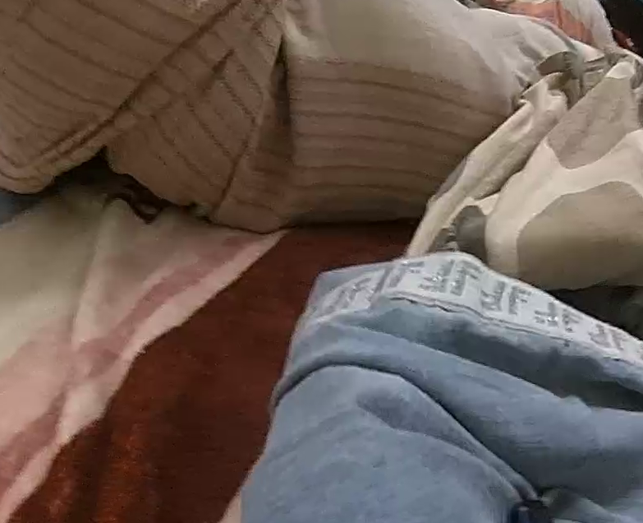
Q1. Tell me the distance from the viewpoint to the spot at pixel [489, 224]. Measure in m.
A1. 0.220 meters

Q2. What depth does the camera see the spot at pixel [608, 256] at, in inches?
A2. 7.5 inches

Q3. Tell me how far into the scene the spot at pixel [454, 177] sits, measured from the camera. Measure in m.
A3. 0.295 meters

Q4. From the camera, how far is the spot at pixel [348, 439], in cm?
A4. 9.6 centimeters

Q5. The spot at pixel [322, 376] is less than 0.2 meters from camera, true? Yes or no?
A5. yes

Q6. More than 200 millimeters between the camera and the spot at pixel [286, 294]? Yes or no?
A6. yes

